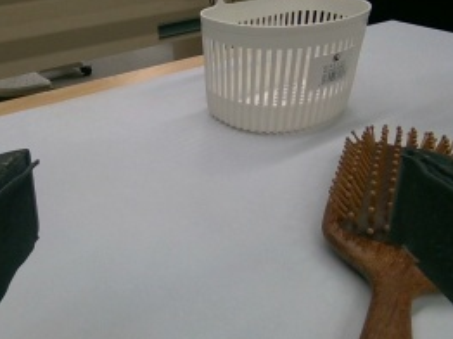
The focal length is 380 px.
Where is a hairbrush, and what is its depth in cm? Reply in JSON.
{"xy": [355, 225], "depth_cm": 21.4}
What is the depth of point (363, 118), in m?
0.363
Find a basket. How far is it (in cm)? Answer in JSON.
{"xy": [282, 40], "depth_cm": 29.6}
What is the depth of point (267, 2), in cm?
39.4
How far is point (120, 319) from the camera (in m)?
0.196
